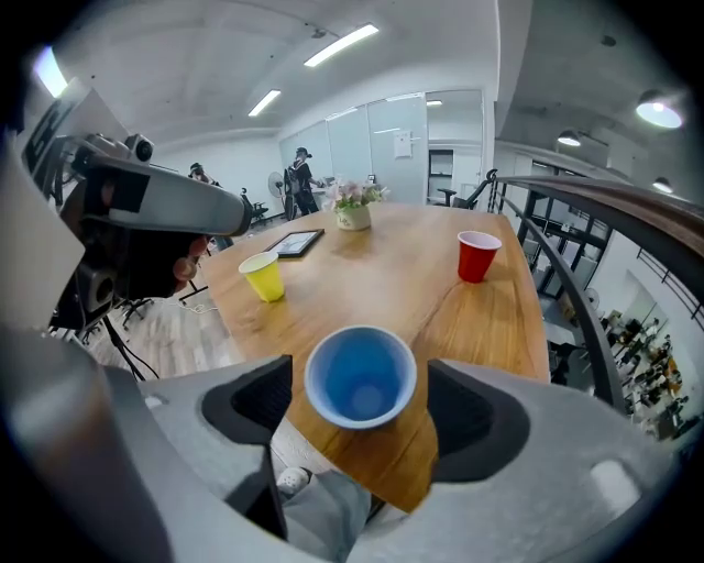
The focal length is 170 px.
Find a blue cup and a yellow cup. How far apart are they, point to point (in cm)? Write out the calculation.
Blue cup: at (360, 374), depth ≈ 12.8 cm
Yellow cup: at (260, 268), depth ≈ 24.8 cm
Gap across the image ≈ 18.6 cm
Depth gap = 24.8 − 12.8 = 12.0 cm
Total distance = √(gap across the image² + depth gap²) = √(18.6² + 12.0²) = 22.1 cm
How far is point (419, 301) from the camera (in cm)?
25.4
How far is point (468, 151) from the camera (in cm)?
328.8
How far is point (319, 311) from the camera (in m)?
0.262
